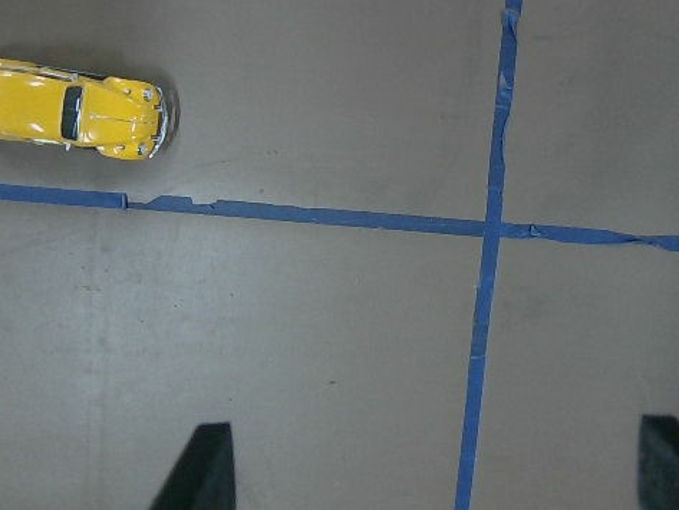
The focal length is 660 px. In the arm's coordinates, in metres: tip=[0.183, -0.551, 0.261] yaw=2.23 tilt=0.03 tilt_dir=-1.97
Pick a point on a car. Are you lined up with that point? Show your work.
Car: pixel (10, 99)
Going straight down, the gripper lands at: (408, 257)
Error right in the picture ≈ -0.225 m
Error up in the picture ≈ 0.102 m
Picture right, in the arm's axes = (cos(yaw), sin(yaw)) = (cos(2.23), sin(2.23)) = (-0.612, 0.790)
Picture up, in the arm's axes = (-sin(yaw), cos(yaw)) = (-0.790, -0.612)
Move = error right * picture right + error up * picture up = -0.225 * (-0.612, 0.790) + 0.102 * (-0.790, -0.612) = (0.057, -0.240) m
Goal = tip + move = (0.183, -0.551) + (0.057, -0.240) = (0.240, -0.791) m
Length of the move = sqrt(0.057^2 + (-0.240)^2) = 0.247 m
Lined up (within 0.02 m)? 0.247 >= 0.02, so no
